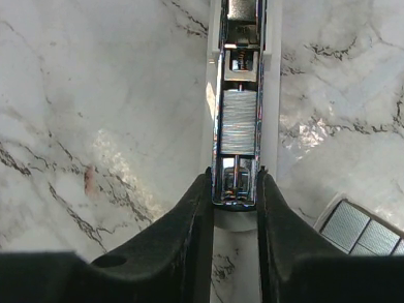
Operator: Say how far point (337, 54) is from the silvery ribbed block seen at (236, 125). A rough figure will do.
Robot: That's roughly 2 in.
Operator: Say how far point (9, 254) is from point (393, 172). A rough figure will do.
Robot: That's roughly 6 in.
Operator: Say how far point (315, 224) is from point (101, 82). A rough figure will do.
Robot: That's roughly 4 in.
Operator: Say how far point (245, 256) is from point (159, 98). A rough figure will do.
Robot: That's roughly 3 in.
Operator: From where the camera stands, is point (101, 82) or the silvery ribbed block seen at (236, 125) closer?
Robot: The silvery ribbed block seen at (236, 125) is closer to the camera.
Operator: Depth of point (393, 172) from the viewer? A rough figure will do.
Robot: Depth: 6 in.
